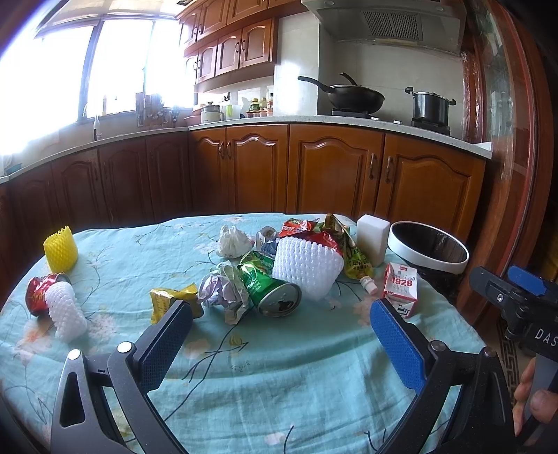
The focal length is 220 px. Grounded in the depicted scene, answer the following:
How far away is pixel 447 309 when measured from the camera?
9.19 inches

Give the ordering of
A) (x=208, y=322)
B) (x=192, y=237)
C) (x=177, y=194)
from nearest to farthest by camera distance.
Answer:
(x=208, y=322)
(x=192, y=237)
(x=177, y=194)

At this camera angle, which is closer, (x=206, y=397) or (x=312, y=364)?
(x=206, y=397)

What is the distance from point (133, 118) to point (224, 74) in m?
0.834

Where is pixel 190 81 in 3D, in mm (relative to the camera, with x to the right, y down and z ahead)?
(-877, -1509, 1524)

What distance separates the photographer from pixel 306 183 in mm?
1011

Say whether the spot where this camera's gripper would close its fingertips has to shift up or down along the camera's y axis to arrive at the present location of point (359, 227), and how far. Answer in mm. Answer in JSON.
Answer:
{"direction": "up", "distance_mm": 54}

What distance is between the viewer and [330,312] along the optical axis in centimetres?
25.8

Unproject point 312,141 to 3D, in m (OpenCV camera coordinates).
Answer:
(0.139, -0.441, 0.907)

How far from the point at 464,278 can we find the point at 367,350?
309 mm

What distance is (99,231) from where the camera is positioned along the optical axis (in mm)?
428

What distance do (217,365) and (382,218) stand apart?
87.2 centimetres

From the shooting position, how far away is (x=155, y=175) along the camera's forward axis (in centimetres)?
126.5

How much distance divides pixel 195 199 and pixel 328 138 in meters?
1.133

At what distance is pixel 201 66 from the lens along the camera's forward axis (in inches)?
54.49

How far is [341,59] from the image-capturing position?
105.9cm

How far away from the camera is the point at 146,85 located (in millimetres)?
1355

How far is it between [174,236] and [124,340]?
0.885 feet

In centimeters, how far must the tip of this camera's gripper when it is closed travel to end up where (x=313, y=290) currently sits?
11.6

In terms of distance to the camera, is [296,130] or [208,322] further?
[296,130]

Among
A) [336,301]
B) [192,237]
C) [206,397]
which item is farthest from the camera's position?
[192,237]

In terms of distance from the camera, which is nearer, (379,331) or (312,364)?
(379,331)

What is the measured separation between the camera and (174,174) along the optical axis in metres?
1.392

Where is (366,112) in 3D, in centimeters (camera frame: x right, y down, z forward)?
(42.6, -64.1, 90.1)

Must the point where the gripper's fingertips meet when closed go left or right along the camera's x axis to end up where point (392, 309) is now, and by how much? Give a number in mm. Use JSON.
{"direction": "right", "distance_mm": 55}

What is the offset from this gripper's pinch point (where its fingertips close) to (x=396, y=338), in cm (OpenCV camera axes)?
(5.0, 0.9, -5.3)

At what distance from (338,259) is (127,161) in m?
1.438
